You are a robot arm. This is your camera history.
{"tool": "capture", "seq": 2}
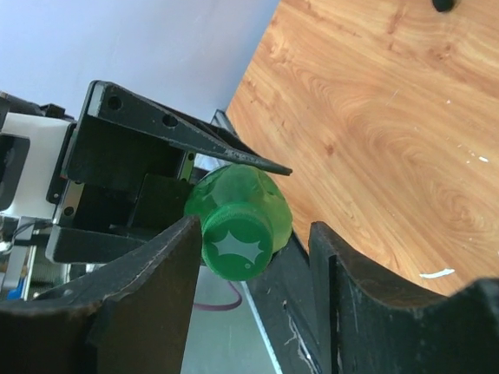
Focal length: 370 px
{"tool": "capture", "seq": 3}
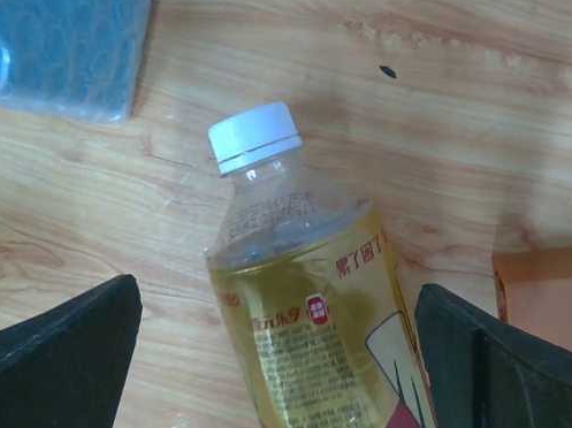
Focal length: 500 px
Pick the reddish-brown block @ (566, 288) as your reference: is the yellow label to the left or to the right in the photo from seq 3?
left

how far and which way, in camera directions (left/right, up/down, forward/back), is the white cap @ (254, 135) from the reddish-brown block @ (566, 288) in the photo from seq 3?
104 millimetres left, 51 millimetres up, 0 millimetres forward

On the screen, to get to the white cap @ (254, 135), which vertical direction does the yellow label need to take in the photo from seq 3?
up

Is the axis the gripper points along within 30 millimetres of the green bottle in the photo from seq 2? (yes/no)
yes

